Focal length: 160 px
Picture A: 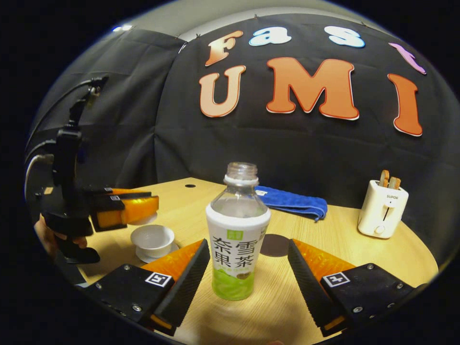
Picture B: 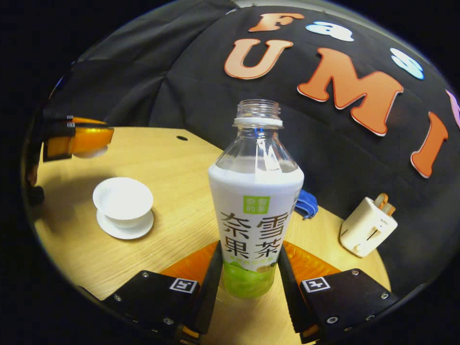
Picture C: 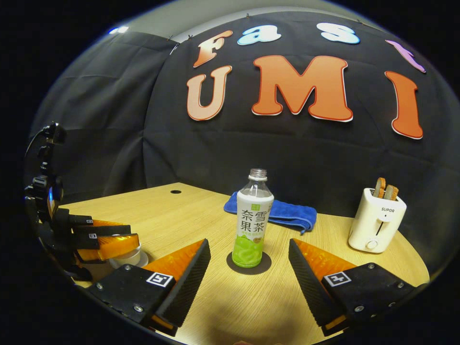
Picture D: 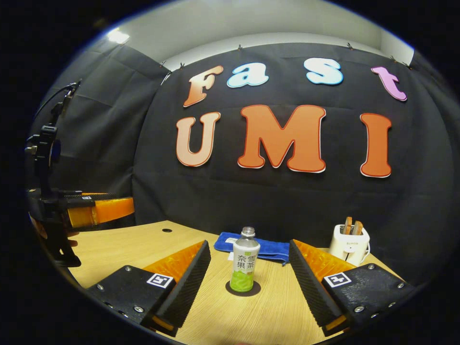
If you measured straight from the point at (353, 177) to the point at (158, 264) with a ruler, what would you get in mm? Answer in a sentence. It's about 611 mm.
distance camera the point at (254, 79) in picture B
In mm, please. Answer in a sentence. It's roughly 504 mm from the lens.
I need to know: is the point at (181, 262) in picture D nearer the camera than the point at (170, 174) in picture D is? Yes.
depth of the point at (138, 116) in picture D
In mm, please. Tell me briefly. 958 mm from the camera.
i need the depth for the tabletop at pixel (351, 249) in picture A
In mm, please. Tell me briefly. Close to 236 mm.
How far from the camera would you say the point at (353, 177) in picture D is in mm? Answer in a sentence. I'd estimate 429 mm.
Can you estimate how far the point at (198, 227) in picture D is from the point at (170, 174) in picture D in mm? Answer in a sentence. It's about 359 mm.
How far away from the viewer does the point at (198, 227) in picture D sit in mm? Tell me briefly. About 739 mm from the camera.
